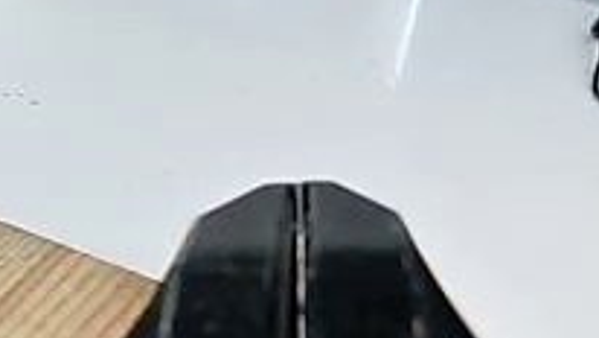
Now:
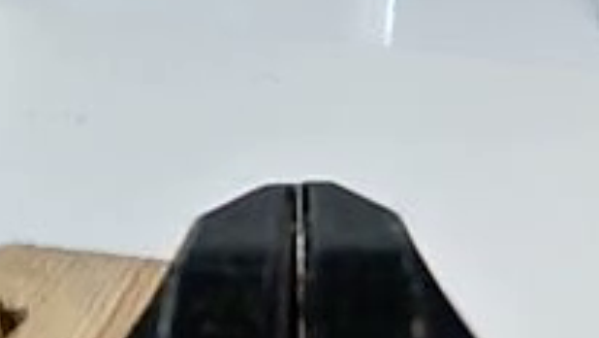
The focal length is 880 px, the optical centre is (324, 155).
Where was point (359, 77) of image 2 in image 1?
[329, 104]
